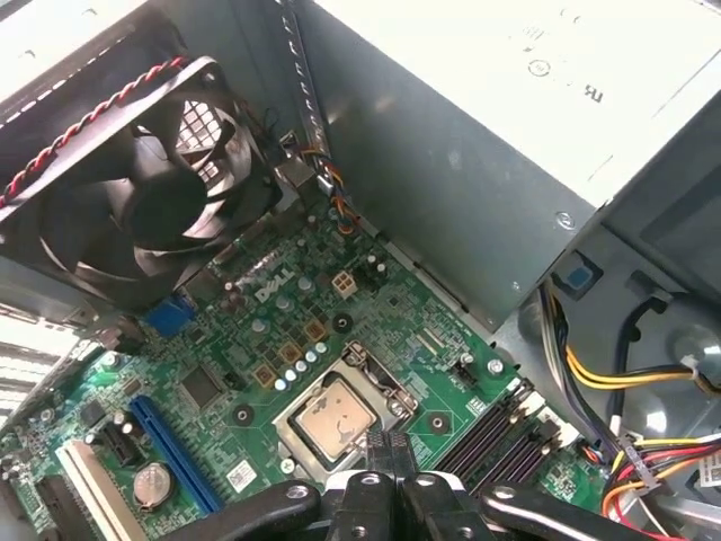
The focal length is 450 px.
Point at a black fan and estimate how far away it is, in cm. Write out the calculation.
Pixel: (141, 213)
Opposite edges: (64, 276), (245, 126)
Size in pixels = sqrt((245 - 64)^2 + (276 - 126)^2) = 235 px
True size: about 9.4 cm
Depth = focal length * true size / size in pixels = 450 * 9.4 / 235 = 18.0 cm
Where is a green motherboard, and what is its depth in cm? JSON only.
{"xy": [296, 298], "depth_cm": 26.7}
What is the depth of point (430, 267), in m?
0.266
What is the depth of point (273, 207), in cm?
25.4
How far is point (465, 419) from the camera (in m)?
0.236
